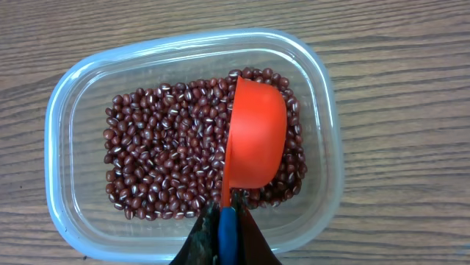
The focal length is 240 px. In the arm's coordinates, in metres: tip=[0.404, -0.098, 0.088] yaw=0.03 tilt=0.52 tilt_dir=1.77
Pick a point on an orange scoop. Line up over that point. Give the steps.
Orange scoop: at (245, 172)
Spot straight below the gripper: (242, 192)
Error right in the picture ≈ 0.003 m
Error up in the picture ≈ 0.016 m
Picture right, in the arm's axes = (cos(yaw), sin(yaw)) = (cos(0.03), sin(0.03)) = (1.000, 0.030)
Picture up, in the arm's axes = (-sin(yaw), cos(yaw)) = (-0.030, 1.000)
Move = error right × picture right + error up × picture up = 0.003 × (1.000, 0.030) + 0.016 × (-0.030, 1.000) = (0.003, 0.016) m
Target = tip + move = (0.404, -0.098) + (0.003, 0.016) = (0.407, -0.082) m
Length of the move = √(0.003² + 0.016²) = 0.016 m
Lined up already (within 0.02 m)? 0.016 < 0.02, so yes
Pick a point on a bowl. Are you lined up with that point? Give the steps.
Bowl: at (160, 59)
Spot straight below the gripper: (242, 192)
Error right in the picture ≈ -0.047 m
Error up in the picture ≈ 0.079 m
Picture right, in the arm's axes = (cos(yaw), sin(yaw)) = (cos(0.03), sin(0.03)) = (1.000, 0.030)
Picture up, in the arm's axes = (-sin(yaw), cos(yaw)) = (-0.030, 1.000)
Move = error right × picture right + error up × picture up = -0.047 × (1.000, 0.030) + 0.079 × (-0.030, 1.000) = (-0.049, 0.078) m
Target = tip + move = (0.404, -0.098) + (-0.049, 0.078) = (0.355, -0.020) m
Length of the move = √((-0.049)² + 0.078²) = 0.092 m
Lined up (within 0.02 m)? 0.092 ≥ 0.02, so no
